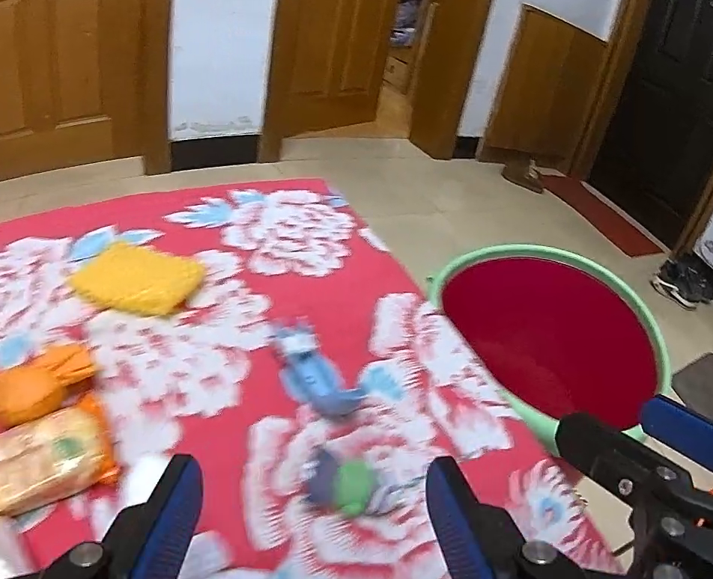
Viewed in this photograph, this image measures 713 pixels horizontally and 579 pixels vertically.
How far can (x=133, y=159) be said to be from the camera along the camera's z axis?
165.7 cm

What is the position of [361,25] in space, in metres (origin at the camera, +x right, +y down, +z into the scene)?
(0.048, -1.302, 1.999)

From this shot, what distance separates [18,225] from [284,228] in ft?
0.79

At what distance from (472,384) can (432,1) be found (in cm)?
332.2

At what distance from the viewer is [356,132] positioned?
7.415 ft

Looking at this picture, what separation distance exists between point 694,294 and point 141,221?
2132 millimetres

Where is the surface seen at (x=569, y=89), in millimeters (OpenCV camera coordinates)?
(1189, -1137, 2198)

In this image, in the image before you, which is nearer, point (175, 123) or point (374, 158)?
point (175, 123)

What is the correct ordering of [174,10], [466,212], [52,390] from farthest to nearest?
[466,212] → [174,10] → [52,390]

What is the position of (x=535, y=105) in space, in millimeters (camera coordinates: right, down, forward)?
(961, -1001, 2205)

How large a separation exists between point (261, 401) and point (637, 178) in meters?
2.74

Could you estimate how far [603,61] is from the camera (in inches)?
84.41

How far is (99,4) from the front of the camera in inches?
48.43

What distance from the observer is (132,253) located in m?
0.29

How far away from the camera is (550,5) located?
183.2 cm

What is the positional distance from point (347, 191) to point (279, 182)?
1282 mm

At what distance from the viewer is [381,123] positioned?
8.057 ft

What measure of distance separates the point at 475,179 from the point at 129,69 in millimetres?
1563

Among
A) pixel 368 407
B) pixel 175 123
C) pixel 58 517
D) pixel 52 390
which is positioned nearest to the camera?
pixel 58 517

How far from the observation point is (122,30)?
1.33 metres

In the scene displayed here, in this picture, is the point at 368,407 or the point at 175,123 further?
the point at 175,123

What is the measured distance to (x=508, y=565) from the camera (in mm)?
69

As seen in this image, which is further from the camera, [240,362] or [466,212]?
[466,212]
